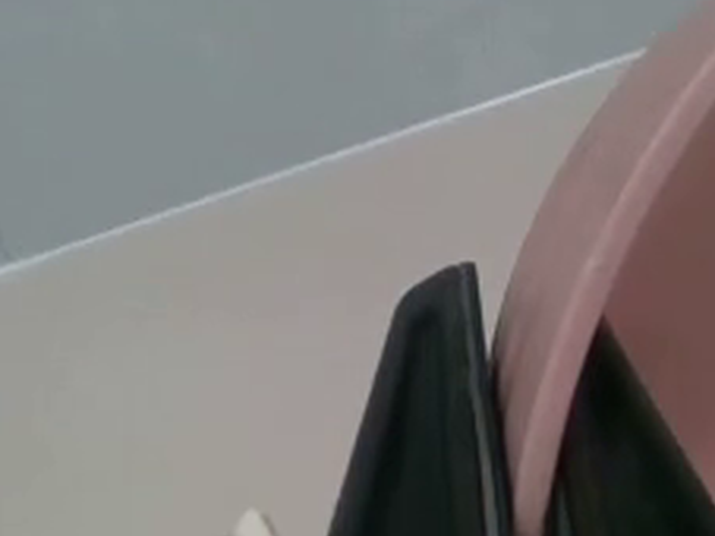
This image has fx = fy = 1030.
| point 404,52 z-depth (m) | 0.69 |
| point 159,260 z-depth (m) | 0.63 |
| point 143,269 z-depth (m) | 0.63 |
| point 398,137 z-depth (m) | 0.72 |
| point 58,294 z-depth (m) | 0.62 |
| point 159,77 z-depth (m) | 0.63 |
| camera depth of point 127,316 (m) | 0.59 |
